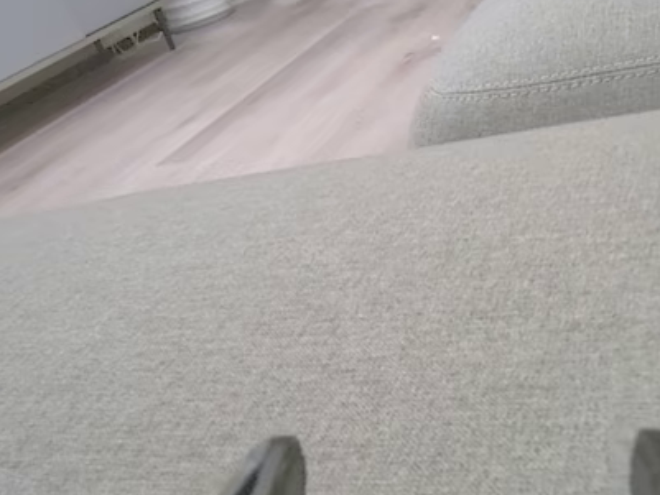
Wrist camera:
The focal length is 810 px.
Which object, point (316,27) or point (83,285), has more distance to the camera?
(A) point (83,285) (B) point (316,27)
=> (B)
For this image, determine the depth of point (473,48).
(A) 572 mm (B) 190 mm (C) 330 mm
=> (A)
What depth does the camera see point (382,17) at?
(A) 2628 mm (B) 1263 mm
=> (A)
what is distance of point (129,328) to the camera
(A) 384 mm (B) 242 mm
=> (B)
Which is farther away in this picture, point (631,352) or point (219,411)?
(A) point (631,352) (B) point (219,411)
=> (B)
